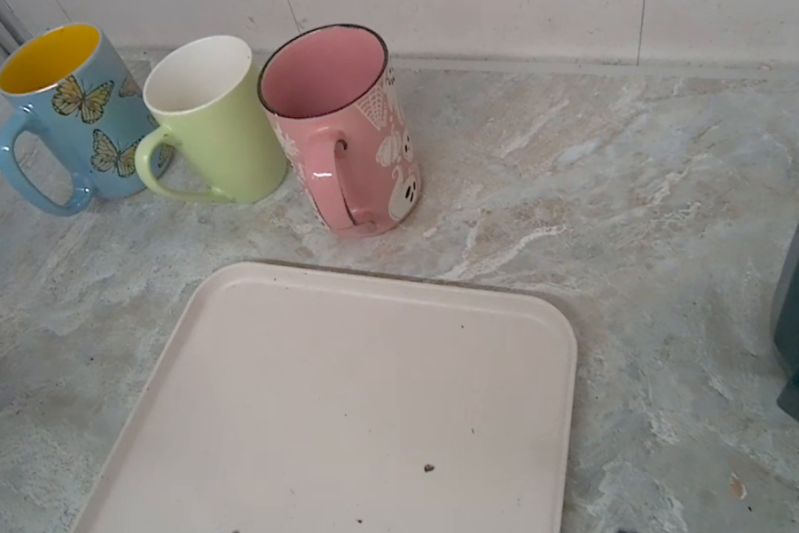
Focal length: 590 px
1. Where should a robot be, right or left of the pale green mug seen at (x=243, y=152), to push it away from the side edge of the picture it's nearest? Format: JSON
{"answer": "left"}
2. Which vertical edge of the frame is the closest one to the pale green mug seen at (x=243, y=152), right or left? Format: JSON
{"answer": "left"}
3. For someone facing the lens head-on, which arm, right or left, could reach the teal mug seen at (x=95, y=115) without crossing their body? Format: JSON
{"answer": "right"}
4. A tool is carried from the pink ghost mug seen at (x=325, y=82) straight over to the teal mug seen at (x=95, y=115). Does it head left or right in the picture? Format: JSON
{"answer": "left"}
